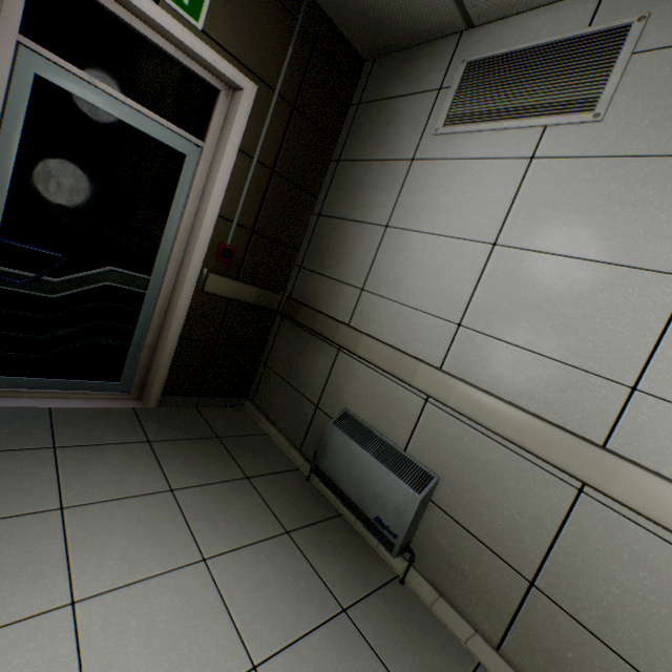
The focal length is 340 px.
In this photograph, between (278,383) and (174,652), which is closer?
(174,652)

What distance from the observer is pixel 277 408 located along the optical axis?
2975 millimetres

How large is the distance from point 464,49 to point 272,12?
1.33 metres

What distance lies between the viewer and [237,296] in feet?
9.26

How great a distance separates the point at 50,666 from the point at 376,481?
149cm

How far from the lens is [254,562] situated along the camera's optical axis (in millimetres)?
1676

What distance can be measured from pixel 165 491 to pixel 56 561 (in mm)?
577

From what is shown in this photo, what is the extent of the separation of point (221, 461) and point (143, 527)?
2.40 ft

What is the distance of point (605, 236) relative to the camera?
154 cm

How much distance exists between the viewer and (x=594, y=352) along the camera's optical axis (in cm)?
150

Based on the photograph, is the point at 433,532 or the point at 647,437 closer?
the point at 647,437

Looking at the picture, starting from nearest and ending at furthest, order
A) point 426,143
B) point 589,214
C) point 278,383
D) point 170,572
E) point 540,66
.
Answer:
point 170,572 < point 589,214 < point 540,66 < point 426,143 < point 278,383

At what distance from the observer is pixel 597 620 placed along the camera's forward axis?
53.6 inches

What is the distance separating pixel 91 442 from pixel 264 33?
2938mm

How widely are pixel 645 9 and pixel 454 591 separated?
2984mm

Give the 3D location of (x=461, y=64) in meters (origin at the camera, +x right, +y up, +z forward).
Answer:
(0.82, 1.78, 2.21)

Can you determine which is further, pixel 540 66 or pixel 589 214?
pixel 540 66

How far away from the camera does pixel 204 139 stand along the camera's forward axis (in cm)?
246

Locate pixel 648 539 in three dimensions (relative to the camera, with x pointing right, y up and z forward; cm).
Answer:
(121, -79, 130)

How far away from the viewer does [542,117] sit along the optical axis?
5.91ft

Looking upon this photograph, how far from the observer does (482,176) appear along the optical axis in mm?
2000

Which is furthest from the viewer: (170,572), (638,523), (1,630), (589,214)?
(589,214)

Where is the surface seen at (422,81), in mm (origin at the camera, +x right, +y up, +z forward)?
(627, 1843, 2432)
